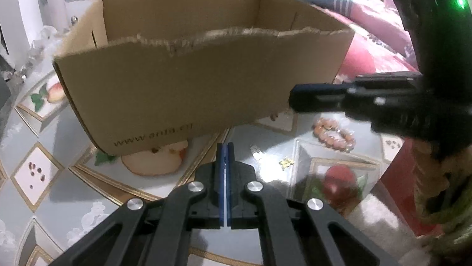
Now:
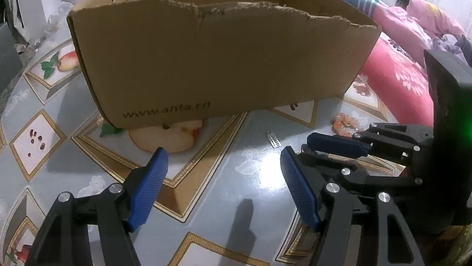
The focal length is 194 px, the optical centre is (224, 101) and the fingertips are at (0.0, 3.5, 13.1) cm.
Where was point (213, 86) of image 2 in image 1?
[193, 110]
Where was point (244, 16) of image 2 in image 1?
[213, 44]
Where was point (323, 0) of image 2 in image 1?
[297, 7]
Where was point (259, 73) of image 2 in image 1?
[235, 92]
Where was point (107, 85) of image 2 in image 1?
[96, 120]
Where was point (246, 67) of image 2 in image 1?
[221, 89]
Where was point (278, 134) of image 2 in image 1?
[261, 146]
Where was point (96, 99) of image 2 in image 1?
[87, 132]
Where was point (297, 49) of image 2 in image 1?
[269, 65]
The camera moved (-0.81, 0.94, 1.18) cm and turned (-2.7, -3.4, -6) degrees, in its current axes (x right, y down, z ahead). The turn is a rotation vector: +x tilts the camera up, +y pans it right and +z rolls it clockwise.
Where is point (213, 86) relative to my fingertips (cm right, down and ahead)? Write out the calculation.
Match in image 1: (193, 110)
Lens distortion: small
Corrected for the turn = (193, 110) rotated by (2.7, 3.4, 6) degrees = (204, 98)
Parallax in y = 98 - 86 = 12 px
Pixels from centre = 98 - 101 = -3 px
Depth = (focal length * move down - pixels from centre * move ahead) / parallax = (194 * 0.94 - (-3) * 1.18) / 12 = (182.36 - (-3.54)) / 12 = 185.9 / 12 = 15.5 cm
Right of the camera = (x - centre x) * depth / focal length = (213 - 224) * 15.5 / 194 = -0.9 cm
Down from the camera = (y - centre y) * depth / focal length = (86 - 101) * 15.5 / 194 = -1.2 cm
Offset = (right, down, depth) - fingertips = (-0.9, -1.2, 15.5) - (0.0, 3.5, 13.1) = (-0.9, -4.7, 2.4) cm
Would the fingertips close on that exact spot? no
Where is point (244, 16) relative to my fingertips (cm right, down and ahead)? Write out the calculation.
Match in image 1: (213, 44)
Lens distortion: too large to triangulate
Estimated depth: about 11.3 cm
Right of the camera: about 1.2 cm
Down from the camera: about -5.3 cm
Offset = (right, down, depth) - fingertips = (1.2, -5.3, 11.3) - (0.0, 3.5, 13.1) = (1.2, -8.8, -1.8) cm
Would the fingertips close on that exact spot? no
